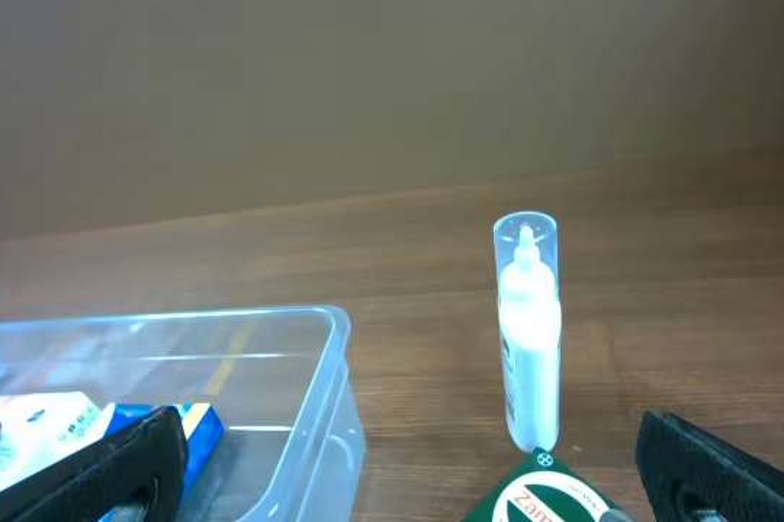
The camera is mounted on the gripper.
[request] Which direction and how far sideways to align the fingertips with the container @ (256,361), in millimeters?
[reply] Left 105 mm
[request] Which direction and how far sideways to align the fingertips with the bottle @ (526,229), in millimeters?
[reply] Right 45 mm
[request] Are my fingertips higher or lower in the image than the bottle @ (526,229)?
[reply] Lower
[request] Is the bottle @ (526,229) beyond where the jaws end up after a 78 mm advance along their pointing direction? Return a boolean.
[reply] True
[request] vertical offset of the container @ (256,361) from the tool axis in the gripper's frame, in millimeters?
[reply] Down 108 mm
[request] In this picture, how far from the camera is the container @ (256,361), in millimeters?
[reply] 292 mm
